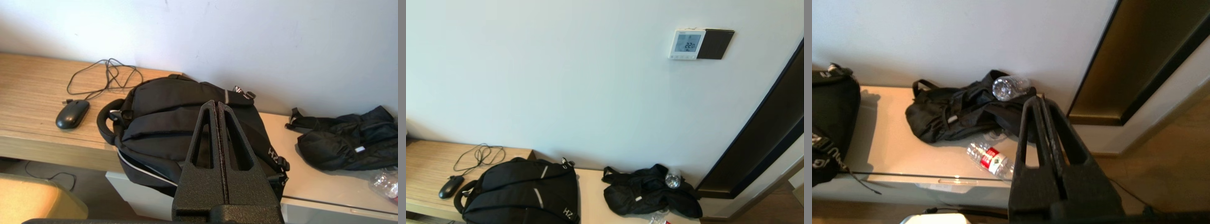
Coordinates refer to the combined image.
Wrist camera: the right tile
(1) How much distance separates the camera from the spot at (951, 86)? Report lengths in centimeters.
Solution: about 85.8 cm
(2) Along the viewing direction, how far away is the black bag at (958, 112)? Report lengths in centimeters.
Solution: about 69.6 cm
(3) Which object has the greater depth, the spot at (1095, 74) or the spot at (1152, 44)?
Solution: the spot at (1095, 74)
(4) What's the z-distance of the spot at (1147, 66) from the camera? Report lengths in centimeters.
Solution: about 80.7 cm
